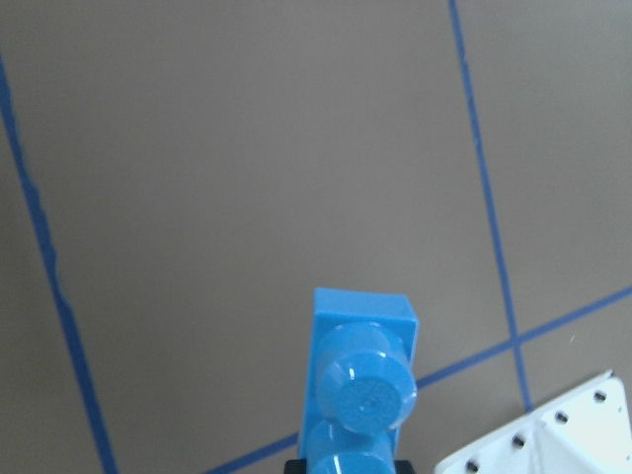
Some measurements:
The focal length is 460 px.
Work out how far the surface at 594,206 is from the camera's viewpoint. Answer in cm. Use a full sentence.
The camera depth at the surface at 594,206 is 53.2 centimetres.

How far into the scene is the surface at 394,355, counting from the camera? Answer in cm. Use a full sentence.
The camera sees the surface at 394,355 at a depth of 13.8 centimetres.

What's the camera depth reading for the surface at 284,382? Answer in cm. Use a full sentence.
Judging by eye, the surface at 284,382 is 40.7 centimetres from the camera.

